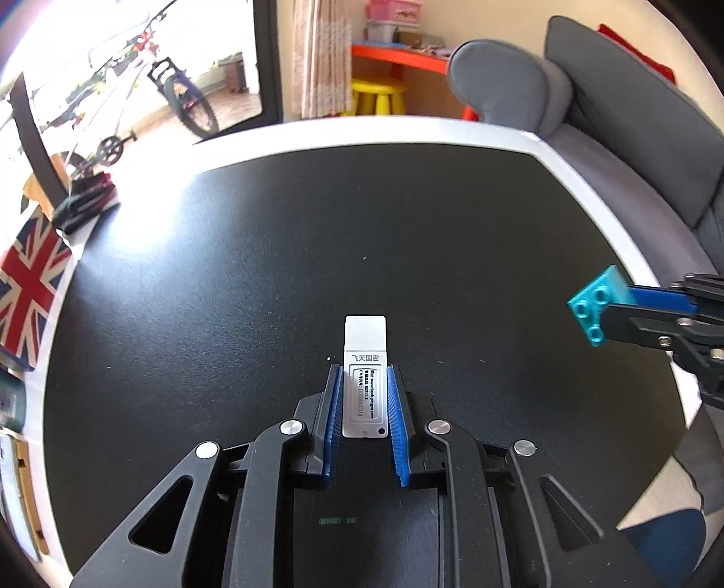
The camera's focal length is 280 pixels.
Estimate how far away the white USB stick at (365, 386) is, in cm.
12.9
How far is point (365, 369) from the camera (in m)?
0.120
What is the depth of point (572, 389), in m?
0.151
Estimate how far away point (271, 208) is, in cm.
22.4
